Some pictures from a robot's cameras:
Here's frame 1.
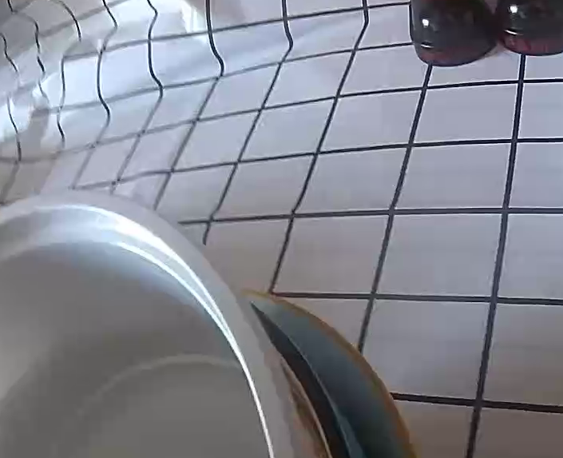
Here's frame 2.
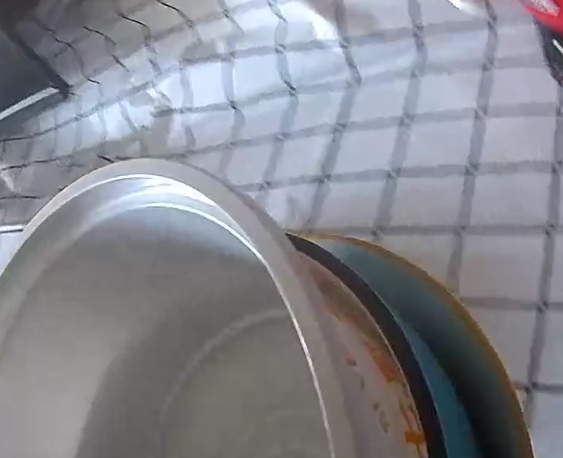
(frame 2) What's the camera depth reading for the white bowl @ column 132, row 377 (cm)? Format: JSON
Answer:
{"answer_cm": 17.5}
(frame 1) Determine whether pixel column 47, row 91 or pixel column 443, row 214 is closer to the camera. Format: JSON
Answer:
{"answer": "pixel column 443, row 214"}
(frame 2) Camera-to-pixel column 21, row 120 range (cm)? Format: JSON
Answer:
{"answer_cm": 46.0}
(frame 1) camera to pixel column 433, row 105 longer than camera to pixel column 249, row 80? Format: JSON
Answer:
{"answer": false}
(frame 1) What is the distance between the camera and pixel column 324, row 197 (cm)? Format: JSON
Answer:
{"answer_cm": 24.8}
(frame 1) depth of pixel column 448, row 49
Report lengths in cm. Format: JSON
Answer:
{"answer_cm": 25.6}
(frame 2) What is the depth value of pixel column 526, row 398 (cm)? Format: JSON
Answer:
{"answer_cm": 21.8}
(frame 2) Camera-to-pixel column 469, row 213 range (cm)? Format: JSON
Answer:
{"answer_cm": 27.4}
